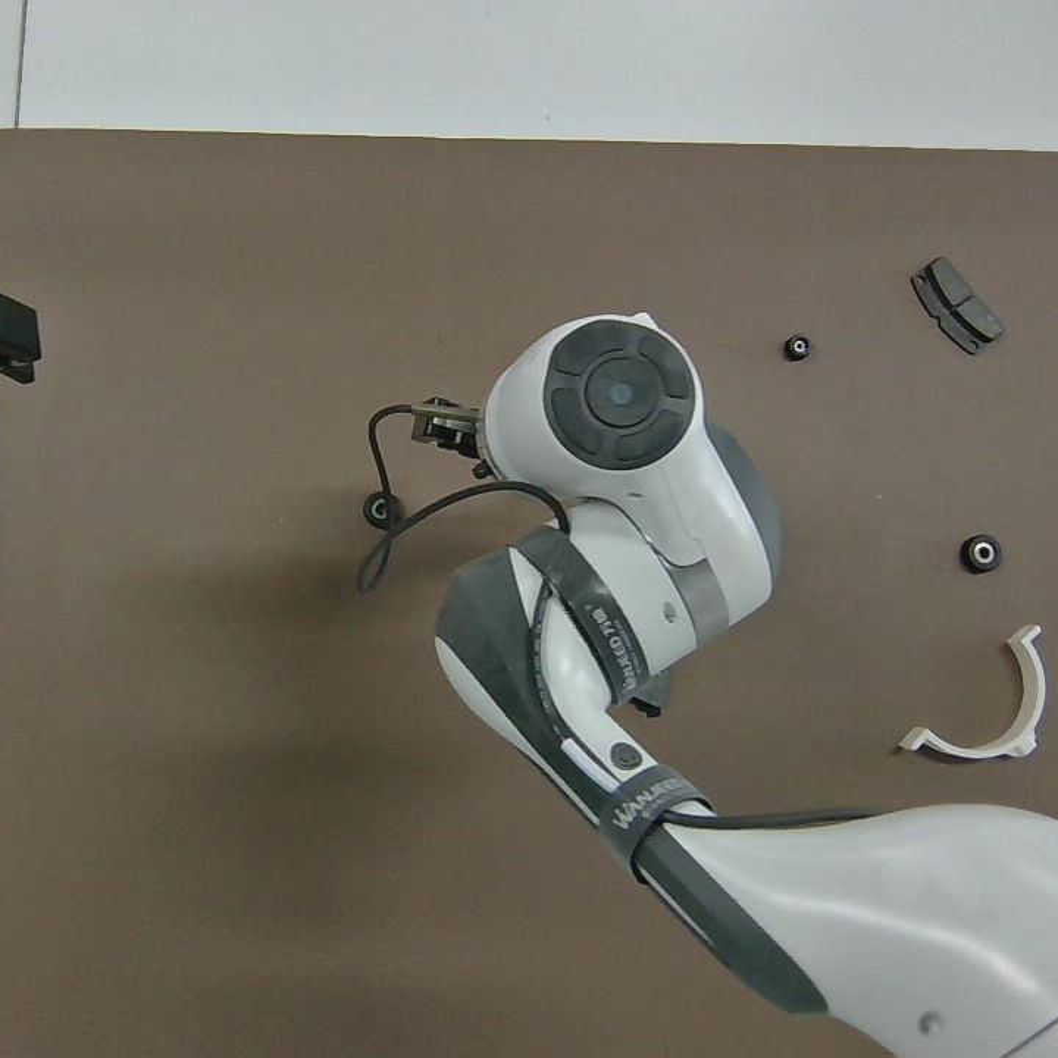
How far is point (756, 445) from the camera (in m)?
0.893
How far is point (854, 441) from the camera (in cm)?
89.4
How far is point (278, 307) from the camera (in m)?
0.904
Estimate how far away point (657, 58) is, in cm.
94.8
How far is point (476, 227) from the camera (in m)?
0.920
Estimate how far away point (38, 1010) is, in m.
0.819
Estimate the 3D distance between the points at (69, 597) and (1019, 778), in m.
0.824
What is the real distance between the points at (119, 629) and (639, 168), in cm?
62.5
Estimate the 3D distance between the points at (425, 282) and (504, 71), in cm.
22.5
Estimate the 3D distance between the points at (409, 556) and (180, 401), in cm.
24.6
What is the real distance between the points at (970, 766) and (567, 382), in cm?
62.1
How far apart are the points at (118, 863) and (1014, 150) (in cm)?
102.6
